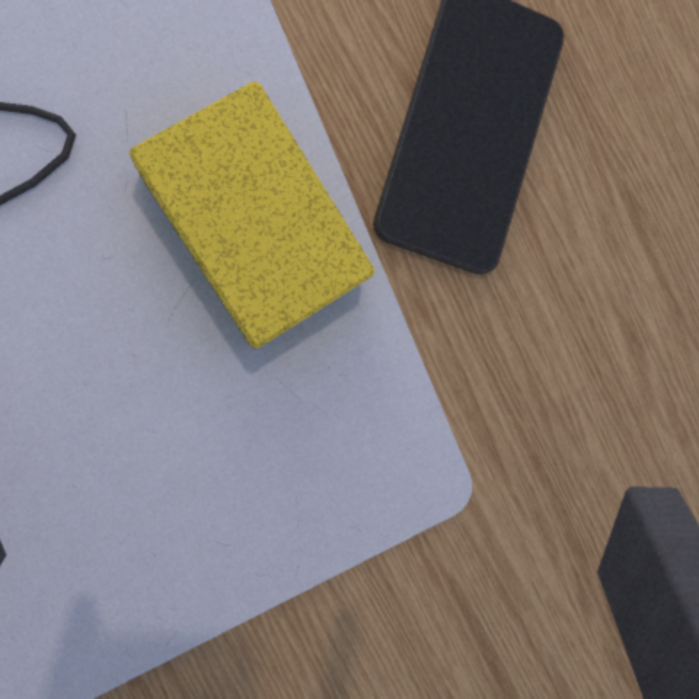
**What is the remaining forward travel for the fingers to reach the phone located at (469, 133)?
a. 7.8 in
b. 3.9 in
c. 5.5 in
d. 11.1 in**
d

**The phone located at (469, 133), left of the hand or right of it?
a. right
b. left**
a

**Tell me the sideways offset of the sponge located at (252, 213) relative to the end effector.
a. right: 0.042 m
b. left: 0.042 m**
b

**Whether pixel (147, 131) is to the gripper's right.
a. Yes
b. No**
b

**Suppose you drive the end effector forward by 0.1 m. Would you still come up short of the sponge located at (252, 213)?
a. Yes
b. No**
a

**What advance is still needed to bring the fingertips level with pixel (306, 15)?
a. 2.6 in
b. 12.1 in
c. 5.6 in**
b

